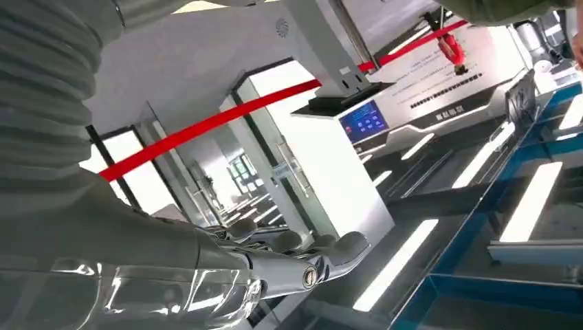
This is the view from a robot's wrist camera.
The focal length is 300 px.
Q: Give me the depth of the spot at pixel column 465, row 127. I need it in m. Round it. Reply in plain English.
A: Roughly 7.5 metres from the viewpoint.
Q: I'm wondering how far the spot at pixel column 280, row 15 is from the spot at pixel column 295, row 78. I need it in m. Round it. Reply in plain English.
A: 2.5 metres
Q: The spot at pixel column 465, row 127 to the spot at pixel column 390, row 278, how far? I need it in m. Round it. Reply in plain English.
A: Straight line: 6.1 metres.
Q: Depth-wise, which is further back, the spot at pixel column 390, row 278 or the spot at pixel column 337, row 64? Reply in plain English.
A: Farther: the spot at pixel column 390, row 278
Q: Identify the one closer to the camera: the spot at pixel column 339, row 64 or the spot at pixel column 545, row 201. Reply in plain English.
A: Going with the spot at pixel column 339, row 64.
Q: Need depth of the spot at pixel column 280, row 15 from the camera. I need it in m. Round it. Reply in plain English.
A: Somewhere near 1.5 metres.
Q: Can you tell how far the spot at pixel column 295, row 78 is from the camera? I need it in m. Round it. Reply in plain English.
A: I'd estimate 4.0 metres.
